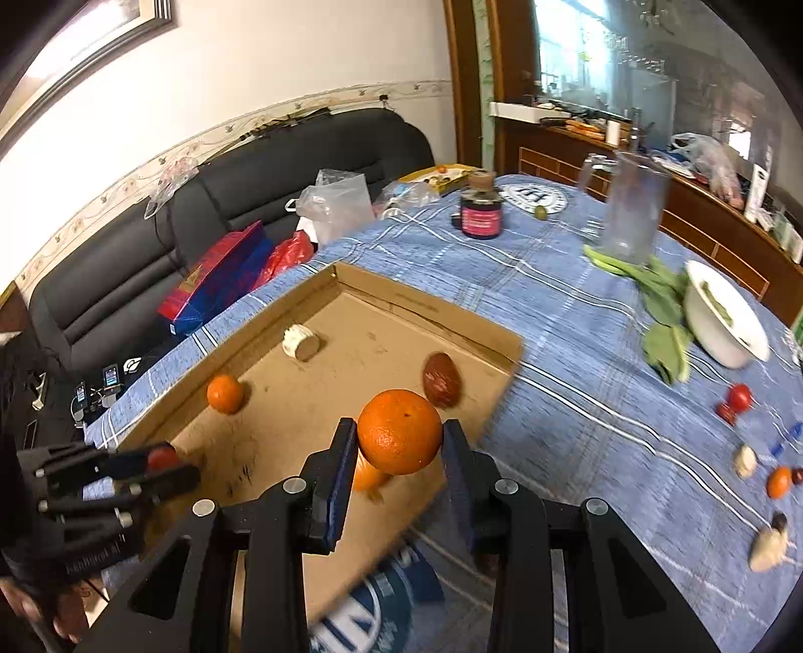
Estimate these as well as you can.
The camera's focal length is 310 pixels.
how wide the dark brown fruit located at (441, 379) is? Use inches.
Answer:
1.1 inches
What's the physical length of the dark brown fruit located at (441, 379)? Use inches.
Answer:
1.6 inches
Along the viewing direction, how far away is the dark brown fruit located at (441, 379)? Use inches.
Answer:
8.2 inches
